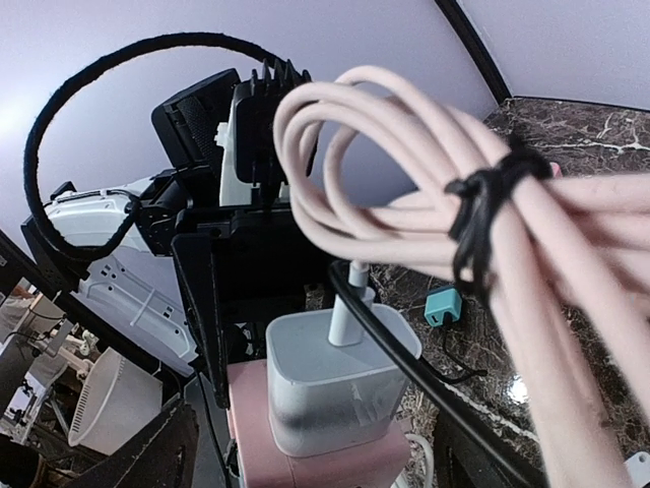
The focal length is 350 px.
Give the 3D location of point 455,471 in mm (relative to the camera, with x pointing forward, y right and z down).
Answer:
(80, 40, 65)

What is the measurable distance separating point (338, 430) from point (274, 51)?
617 mm

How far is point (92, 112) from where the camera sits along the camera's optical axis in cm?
50.4

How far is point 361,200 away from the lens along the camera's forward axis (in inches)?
26.66

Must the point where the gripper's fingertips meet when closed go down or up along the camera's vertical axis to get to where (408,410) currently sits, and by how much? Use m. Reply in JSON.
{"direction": "down", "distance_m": 0.134}

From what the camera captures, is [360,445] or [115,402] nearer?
[360,445]

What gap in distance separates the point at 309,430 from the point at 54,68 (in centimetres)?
69.9

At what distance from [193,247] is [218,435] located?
0.51 meters

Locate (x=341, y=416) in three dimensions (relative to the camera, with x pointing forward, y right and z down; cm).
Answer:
(9.1, 0.8, 4.9)

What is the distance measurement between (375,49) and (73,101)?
0.58 meters

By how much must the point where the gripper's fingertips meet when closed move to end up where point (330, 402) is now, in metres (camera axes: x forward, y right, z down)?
(-0.008, 0.004, -0.010)

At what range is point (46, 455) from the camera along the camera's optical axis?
2.06 metres

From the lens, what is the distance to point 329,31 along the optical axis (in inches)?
22.29

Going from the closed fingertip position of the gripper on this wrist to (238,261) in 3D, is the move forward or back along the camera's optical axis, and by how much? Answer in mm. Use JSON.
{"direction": "forward", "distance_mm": 84}

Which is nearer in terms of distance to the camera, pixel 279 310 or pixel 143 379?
pixel 279 310

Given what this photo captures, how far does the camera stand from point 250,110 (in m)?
0.12

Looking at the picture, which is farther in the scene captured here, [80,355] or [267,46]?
[80,355]

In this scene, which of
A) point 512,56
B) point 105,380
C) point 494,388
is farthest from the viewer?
point 105,380

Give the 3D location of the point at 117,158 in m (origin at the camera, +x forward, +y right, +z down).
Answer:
(0.545, -0.357, -0.156)

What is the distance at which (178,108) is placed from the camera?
207mm

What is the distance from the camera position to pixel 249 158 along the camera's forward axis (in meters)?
0.14

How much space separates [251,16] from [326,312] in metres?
0.61

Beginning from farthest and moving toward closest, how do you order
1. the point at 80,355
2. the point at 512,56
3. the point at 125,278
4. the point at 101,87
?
the point at 80,355, the point at 512,56, the point at 101,87, the point at 125,278

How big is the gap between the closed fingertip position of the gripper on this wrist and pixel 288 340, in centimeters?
2.8

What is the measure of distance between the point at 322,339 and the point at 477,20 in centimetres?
76.7

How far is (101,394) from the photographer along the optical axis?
79.6 cm

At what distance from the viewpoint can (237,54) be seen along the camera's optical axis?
1.776 feet
